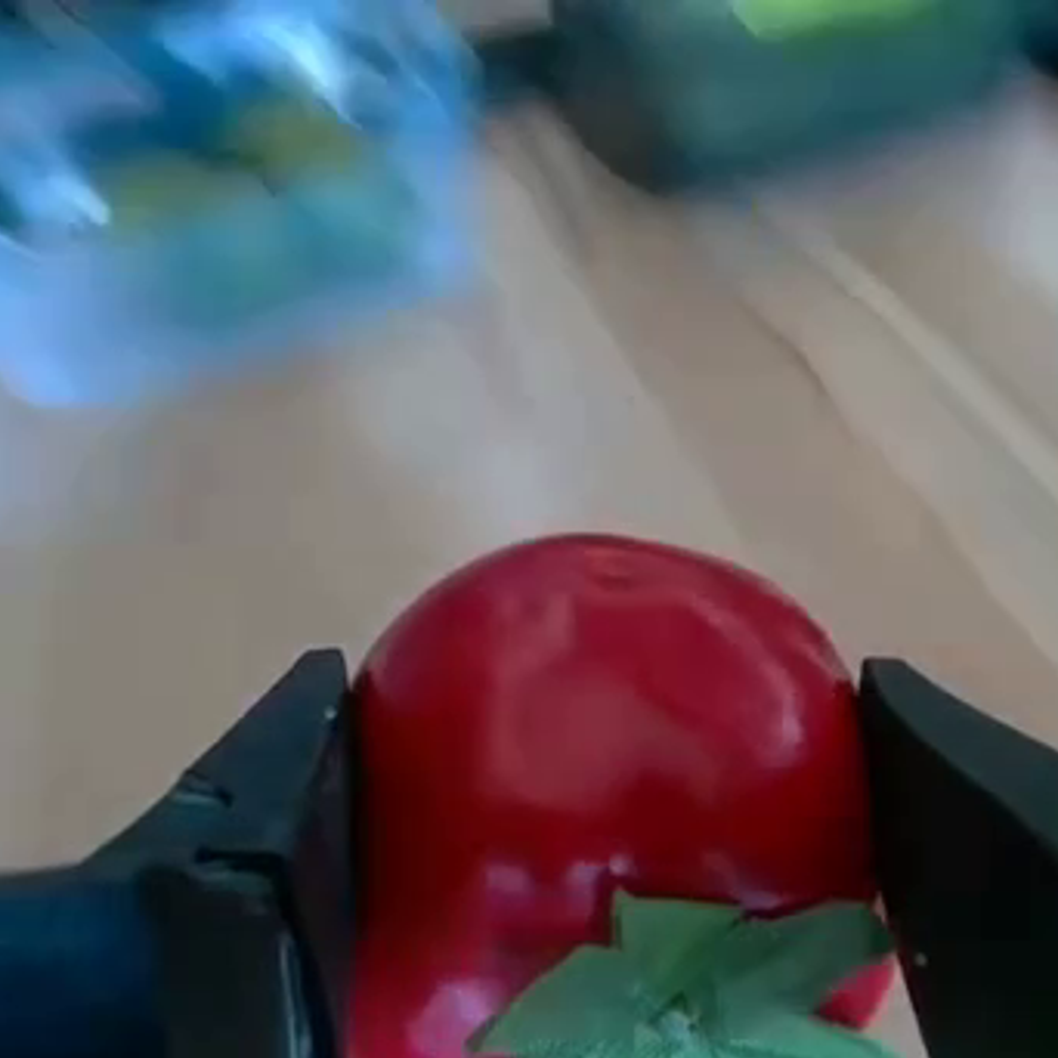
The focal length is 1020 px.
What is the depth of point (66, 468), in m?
0.329
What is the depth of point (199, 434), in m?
0.333
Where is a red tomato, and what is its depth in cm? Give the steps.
Position in the image: (607, 716)
Opposite edges: (369, 824), (864, 824)
Apparent span = 864 - 369 = 495 px
True span ~ 4.8 cm
Depth = focal length * true span / apparent span = 1020 * 4.8 / 495 = 9.9 cm
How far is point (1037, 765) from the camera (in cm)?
8.5
